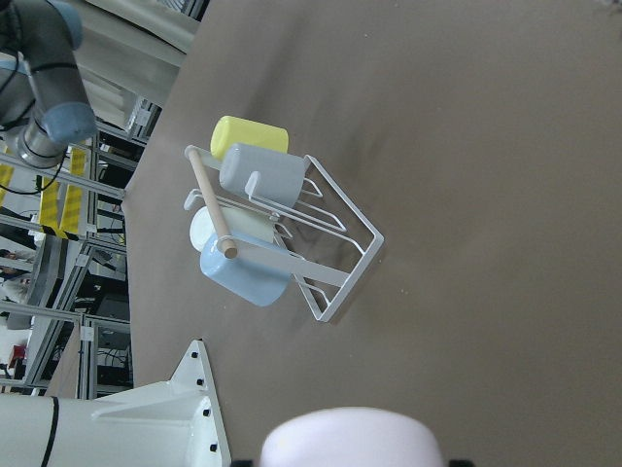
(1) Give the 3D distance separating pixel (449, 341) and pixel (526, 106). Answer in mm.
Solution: About 225 mm.
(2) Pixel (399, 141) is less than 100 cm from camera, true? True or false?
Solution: true
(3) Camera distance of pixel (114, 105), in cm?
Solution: 252.0 cm or so.
